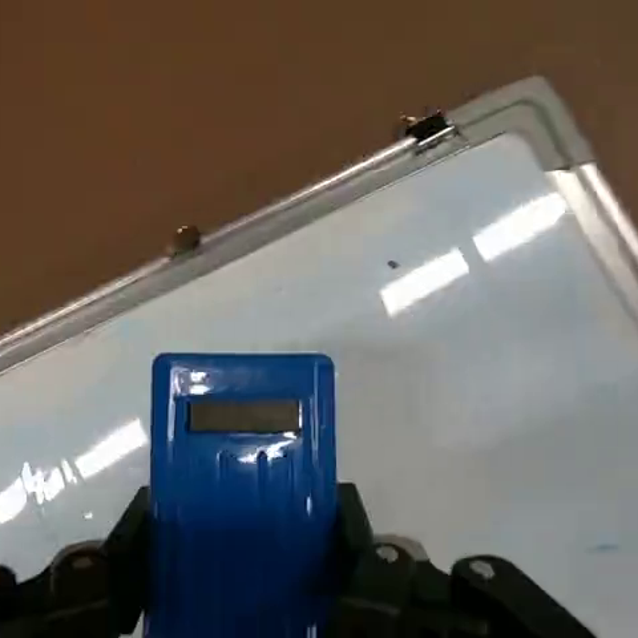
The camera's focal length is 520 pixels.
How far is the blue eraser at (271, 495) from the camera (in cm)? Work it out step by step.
Physical size ≈ 4.9 cm
Endpoints: (148, 495), (340, 495)
Size in pixels = 340 − 148 = 192 px
Depth = focal length × physical size ÷ size in pixels = 520 × 4.9 ÷ 192 = 13.3 cm
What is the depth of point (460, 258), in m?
0.23
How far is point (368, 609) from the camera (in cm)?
8.1
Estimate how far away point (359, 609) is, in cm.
8.1
